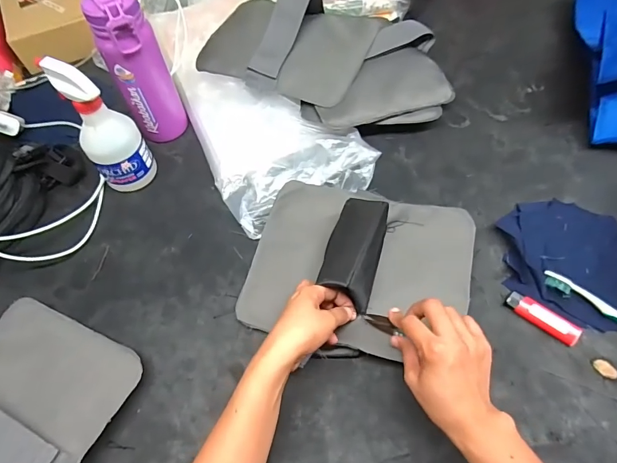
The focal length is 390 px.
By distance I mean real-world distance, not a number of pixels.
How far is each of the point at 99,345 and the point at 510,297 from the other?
49.4 centimetres

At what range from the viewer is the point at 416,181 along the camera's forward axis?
1.918ft

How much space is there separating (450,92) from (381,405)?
1.592ft

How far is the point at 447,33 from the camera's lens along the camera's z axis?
748 millimetres

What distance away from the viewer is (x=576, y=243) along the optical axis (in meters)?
0.505

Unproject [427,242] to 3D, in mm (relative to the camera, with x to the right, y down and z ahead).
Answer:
(149, 15, 500)

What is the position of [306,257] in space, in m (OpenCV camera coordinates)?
(-0.003, 0.034, 0.494)

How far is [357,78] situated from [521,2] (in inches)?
15.68

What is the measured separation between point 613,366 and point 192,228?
1.775 ft

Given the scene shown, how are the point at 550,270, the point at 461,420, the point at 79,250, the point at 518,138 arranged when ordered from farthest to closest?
the point at 518,138 → the point at 79,250 → the point at 550,270 → the point at 461,420

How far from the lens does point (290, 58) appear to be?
62.9 centimetres

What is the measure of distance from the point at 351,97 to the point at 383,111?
55 mm

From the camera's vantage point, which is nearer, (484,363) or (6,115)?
(484,363)

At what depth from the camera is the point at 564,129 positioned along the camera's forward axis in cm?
62.2

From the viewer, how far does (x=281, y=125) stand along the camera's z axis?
0.613 m

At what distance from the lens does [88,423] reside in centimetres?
38.6

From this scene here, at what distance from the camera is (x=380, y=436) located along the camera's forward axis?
40.5cm

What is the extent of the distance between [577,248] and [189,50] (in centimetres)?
66.3

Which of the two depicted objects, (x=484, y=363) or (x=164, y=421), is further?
(x=164, y=421)

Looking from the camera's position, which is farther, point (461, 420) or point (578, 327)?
point (578, 327)

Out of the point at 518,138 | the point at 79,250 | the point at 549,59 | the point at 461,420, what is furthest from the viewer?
the point at 549,59

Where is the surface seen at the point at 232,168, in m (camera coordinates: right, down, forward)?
(-0.114, -0.093, 0.578)

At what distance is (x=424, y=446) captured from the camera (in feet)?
1.308
